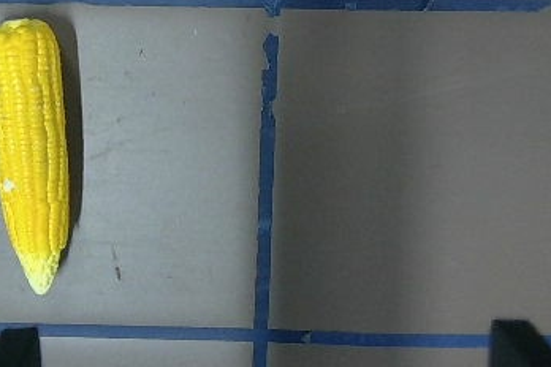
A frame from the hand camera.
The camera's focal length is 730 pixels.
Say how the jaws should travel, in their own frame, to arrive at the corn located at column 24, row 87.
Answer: To get to the corn: 0.126 meters to the left, 0.018 meters up and 0.301 meters forward.
